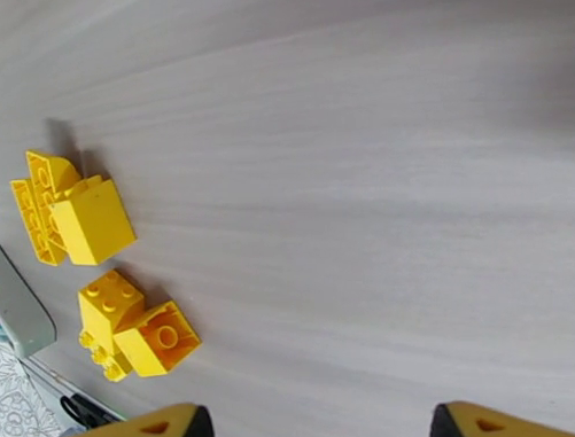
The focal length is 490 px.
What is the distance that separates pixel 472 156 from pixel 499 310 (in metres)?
0.058

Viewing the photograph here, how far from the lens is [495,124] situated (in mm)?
134

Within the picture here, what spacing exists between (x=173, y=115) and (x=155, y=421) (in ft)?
0.507

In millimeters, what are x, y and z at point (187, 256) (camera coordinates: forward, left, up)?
(248, 52, -20)

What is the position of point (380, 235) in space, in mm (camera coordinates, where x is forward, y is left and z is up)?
(176, -34, -6)

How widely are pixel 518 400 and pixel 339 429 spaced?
10.5 cm

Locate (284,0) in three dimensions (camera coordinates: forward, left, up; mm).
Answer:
(156, 2, 75)

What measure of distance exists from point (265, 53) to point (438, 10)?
2.63 inches

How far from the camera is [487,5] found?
0.120m

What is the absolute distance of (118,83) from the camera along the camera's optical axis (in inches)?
8.81

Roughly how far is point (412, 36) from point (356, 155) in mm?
47

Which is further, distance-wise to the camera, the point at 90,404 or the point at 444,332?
the point at 90,404

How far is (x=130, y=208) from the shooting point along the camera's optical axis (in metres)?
0.261

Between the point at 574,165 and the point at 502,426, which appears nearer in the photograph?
the point at 502,426

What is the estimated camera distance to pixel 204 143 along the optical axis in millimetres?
206

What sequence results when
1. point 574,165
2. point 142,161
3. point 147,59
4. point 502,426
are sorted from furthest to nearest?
point 142,161
point 147,59
point 574,165
point 502,426

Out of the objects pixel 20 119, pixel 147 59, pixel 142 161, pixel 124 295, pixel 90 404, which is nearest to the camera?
pixel 147 59

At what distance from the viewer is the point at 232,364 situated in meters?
0.270

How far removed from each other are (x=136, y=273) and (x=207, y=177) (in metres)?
0.107

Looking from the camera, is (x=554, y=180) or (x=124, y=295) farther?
(x=124, y=295)

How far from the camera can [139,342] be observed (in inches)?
10.14

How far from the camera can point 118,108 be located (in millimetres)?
231

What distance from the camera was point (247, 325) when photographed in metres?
0.245
